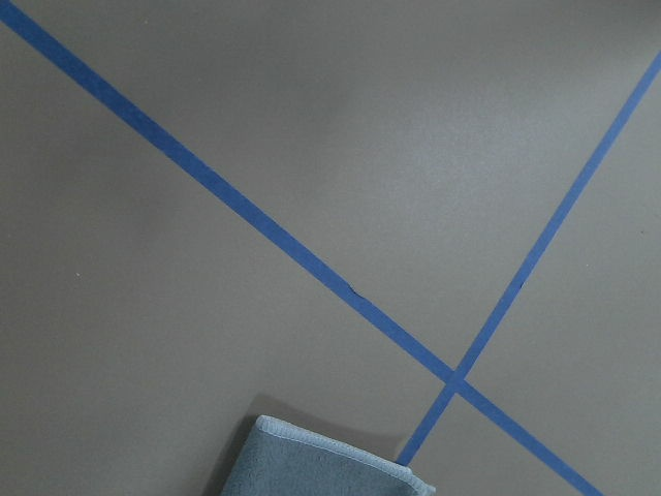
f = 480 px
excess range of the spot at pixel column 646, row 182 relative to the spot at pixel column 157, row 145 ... 12 cm
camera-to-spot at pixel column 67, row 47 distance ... 24 cm
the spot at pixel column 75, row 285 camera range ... 25 cm
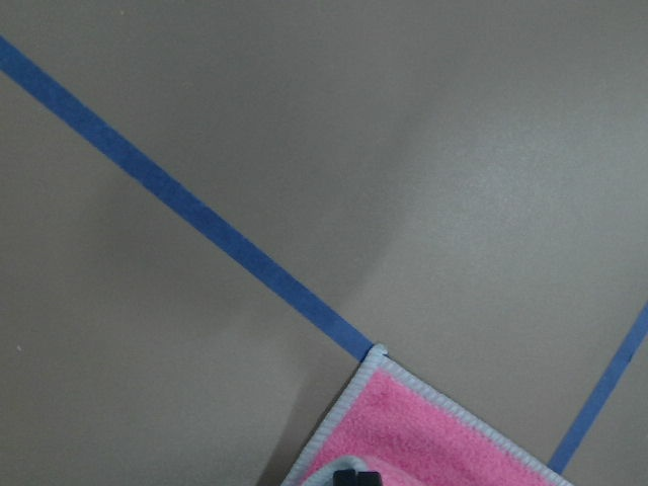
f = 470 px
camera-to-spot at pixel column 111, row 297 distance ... 19 cm
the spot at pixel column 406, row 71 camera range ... 21 cm
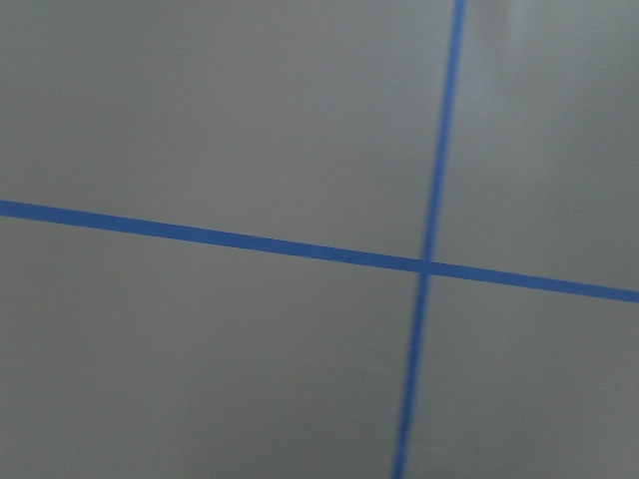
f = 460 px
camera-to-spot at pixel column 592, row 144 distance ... 40 cm
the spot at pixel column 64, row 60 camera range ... 30 cm
